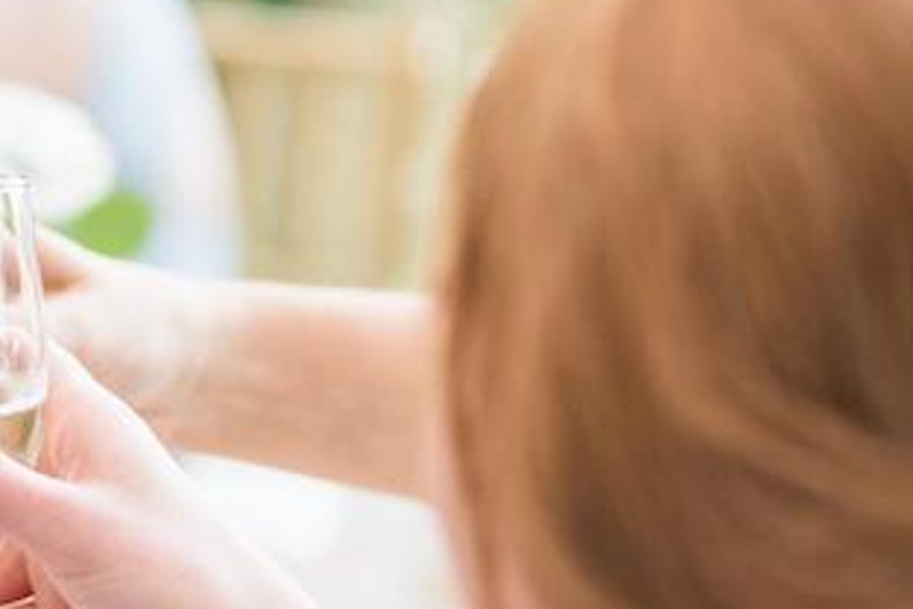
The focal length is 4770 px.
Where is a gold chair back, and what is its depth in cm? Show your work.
Pixel: (340, 130)
Opposite edges: (323, 285), (358, 10)
Size in pixels = √((358 − 323)² + (285 − 10)²) = 277 px
Real size ≈ 17.3 cm
Distance from the camera = focal length × real size ÷ size in pixels = 4770 × 17.3 ÷ 277 = 297.9 cm
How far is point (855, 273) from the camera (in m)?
1.06
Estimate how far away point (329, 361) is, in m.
1.62
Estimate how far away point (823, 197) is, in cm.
106.0
